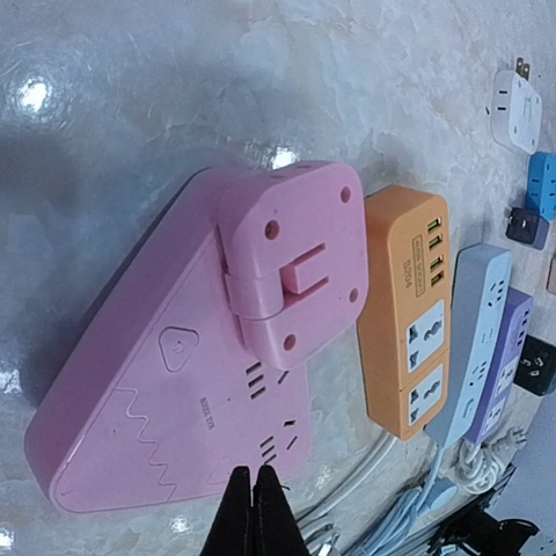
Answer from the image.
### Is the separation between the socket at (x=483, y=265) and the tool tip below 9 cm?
no

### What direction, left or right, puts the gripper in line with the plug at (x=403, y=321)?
right

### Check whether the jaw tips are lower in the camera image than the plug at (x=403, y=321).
yes

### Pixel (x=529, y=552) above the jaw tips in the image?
no

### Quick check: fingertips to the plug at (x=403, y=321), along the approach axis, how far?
10.3 cm

